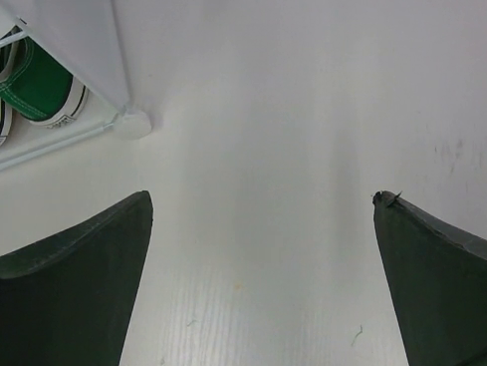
Input: Left/right offset of the green sneaker near (35, 86) with respect to the end effector?
A. left: 20 cm B. right: 20 cm
Output: A
Input: Approach-axis distance from fingertips to the green sneaker near (35, 86), please.
A. 12 cm B. 18 cm
Output: B
